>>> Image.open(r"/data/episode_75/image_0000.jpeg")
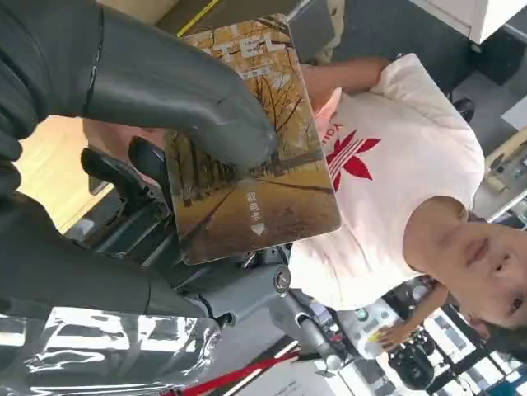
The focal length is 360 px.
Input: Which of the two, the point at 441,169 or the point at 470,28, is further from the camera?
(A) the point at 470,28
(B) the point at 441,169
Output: B
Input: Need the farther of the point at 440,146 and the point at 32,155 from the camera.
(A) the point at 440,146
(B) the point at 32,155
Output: A
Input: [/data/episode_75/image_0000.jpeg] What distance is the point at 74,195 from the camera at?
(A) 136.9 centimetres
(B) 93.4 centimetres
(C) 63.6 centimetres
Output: C
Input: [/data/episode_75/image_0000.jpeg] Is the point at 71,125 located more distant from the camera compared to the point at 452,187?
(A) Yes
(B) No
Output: B
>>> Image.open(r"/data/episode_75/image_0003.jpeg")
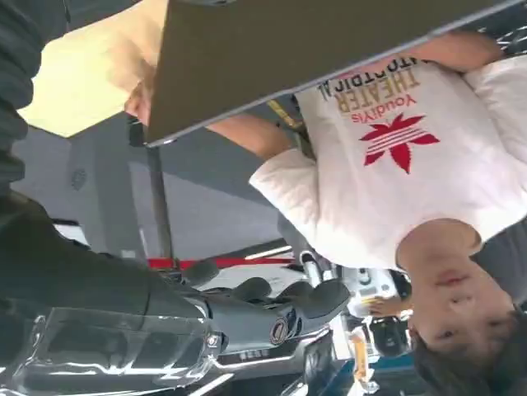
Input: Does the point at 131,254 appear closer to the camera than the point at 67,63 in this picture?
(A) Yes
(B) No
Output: B
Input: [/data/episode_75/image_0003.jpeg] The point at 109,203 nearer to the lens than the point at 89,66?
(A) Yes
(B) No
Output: B
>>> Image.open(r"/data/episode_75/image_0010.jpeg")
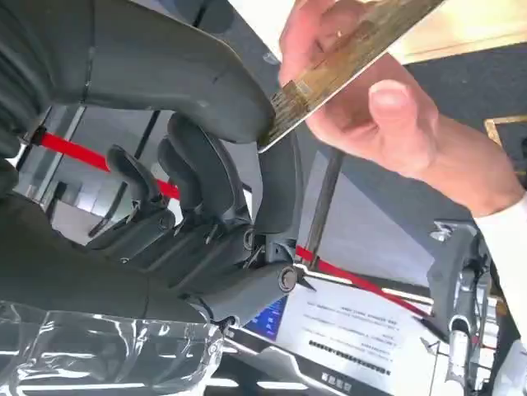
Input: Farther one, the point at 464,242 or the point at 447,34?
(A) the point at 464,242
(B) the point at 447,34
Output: A
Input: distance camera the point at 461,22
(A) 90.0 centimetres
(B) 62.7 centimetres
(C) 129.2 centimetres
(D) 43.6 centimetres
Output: D
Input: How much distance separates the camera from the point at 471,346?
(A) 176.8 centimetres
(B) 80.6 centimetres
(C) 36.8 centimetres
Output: A
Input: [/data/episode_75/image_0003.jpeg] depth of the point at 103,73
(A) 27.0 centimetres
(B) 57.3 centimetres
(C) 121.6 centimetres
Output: B
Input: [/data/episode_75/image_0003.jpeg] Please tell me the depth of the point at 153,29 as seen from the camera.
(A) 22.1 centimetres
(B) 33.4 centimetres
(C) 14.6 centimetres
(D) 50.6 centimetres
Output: D
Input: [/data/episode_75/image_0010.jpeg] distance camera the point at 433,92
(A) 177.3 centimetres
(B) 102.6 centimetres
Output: A
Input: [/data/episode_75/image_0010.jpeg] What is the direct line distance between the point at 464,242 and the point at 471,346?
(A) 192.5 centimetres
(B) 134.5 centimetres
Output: A
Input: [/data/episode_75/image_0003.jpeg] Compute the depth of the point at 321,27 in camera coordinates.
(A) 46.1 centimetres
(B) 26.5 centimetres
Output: B
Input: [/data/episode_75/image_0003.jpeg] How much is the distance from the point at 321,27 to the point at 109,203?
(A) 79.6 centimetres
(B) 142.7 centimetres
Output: B
